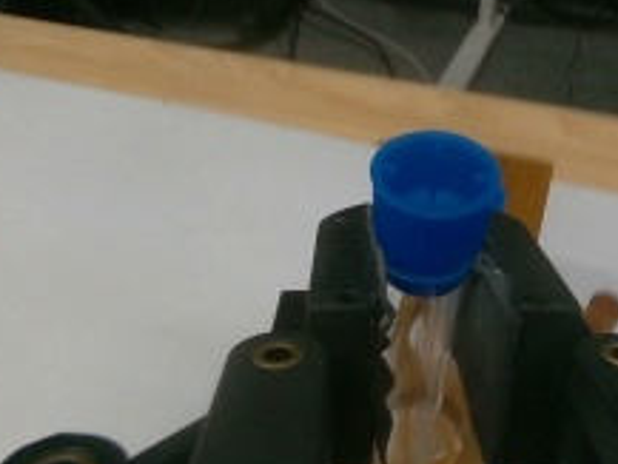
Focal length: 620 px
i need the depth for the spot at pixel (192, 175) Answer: around 34.4 cm
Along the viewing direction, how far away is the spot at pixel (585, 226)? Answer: around 28.9 cm
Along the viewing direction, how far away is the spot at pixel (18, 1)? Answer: around 150.4 cm
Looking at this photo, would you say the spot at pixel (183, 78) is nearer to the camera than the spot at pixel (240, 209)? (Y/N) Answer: N
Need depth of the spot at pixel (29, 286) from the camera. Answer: around 29.8 cm
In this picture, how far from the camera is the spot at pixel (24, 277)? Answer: around 30.2 cm
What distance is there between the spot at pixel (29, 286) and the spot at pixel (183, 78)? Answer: around 21.3 cm
